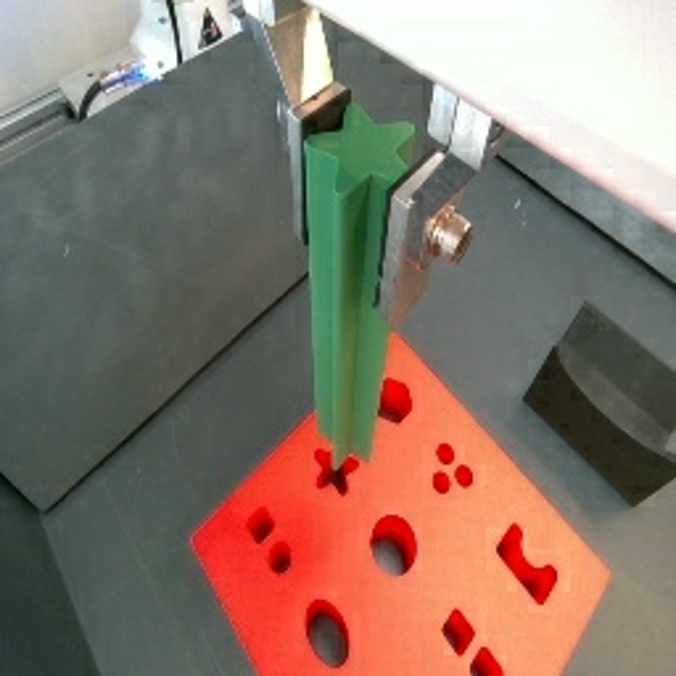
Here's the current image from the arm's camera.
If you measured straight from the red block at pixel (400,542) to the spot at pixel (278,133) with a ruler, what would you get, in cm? 33.6
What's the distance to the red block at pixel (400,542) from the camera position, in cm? 35.0
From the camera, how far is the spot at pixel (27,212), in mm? 329
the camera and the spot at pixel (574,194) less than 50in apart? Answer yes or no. Yes.
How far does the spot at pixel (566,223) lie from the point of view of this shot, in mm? 542
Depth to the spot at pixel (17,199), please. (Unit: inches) 12.7
